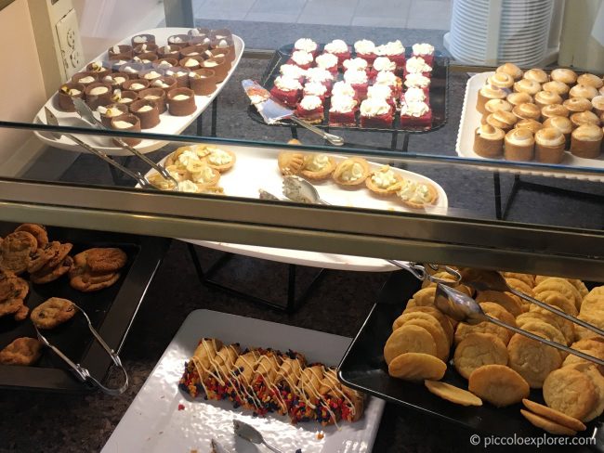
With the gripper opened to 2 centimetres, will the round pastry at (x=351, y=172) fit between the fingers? no
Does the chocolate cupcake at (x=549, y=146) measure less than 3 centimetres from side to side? no
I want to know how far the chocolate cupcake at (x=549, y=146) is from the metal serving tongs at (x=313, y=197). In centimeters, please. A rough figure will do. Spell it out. thirty-four centimetres
